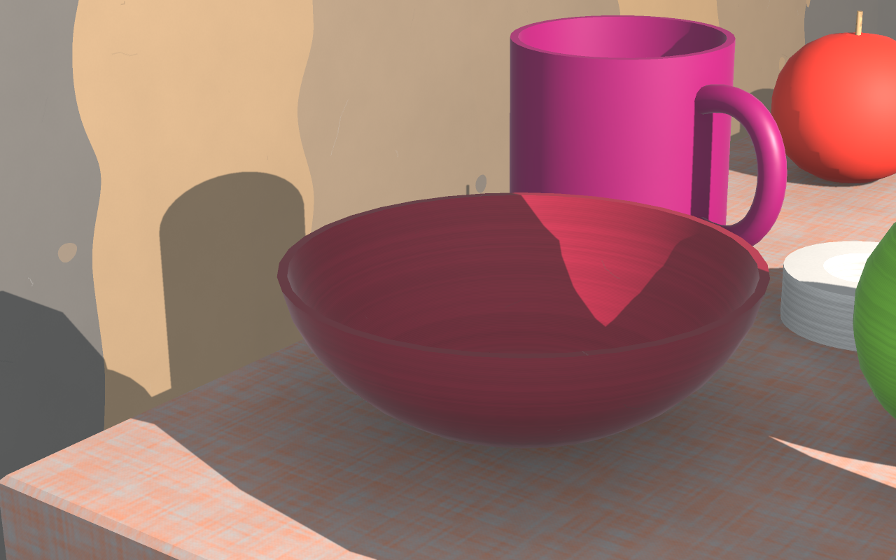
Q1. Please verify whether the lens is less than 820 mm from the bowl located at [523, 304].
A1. yes

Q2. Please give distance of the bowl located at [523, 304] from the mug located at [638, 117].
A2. ~80 mm

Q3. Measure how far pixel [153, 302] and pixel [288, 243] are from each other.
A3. ~101 mm

